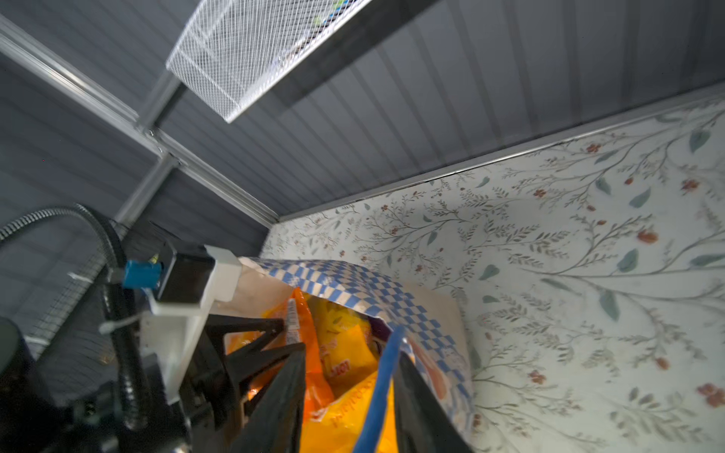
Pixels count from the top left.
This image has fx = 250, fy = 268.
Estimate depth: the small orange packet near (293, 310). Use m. 0.286 meters.
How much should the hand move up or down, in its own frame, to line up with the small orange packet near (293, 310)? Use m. Down by 0.125 meters.
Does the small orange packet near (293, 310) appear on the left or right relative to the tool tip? Left.
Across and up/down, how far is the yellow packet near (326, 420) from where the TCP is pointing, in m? Left by 0.018 meters; down by 0.160 meters.
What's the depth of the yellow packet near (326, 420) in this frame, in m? 0.223 meters.
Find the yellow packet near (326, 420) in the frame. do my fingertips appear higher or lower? Higher.
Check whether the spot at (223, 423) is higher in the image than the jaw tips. No.
